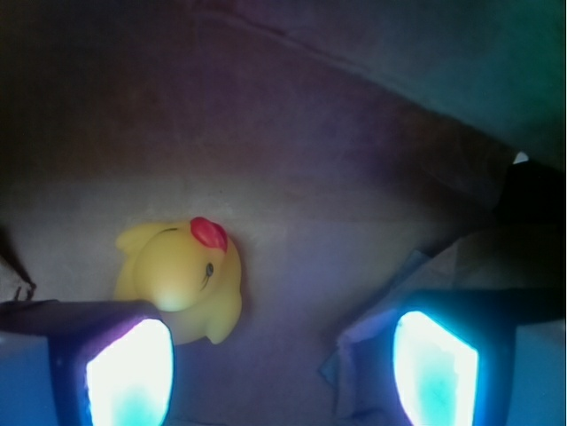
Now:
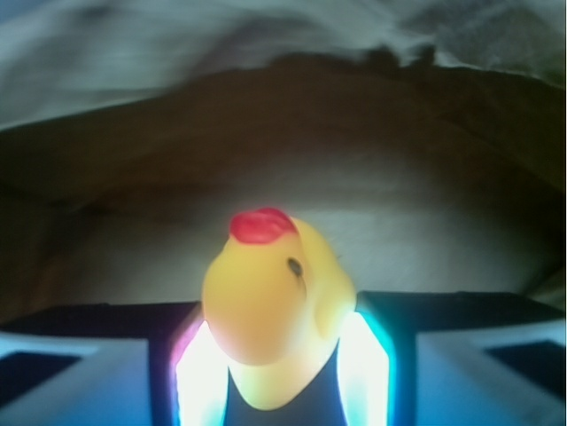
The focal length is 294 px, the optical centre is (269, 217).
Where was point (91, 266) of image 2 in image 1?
out of view
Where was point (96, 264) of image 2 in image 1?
out of view
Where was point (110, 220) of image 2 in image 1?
out of view
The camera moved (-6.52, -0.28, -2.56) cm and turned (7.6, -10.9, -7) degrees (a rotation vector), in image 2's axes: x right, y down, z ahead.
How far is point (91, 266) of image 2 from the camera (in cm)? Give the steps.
Match in image 1: out of view, so can't triangulate
Depth ≈ 13.2 cm
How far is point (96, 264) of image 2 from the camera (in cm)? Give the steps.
Match in image 1: out of view, so can't triangulate
Depth ≈ 13.2 cm
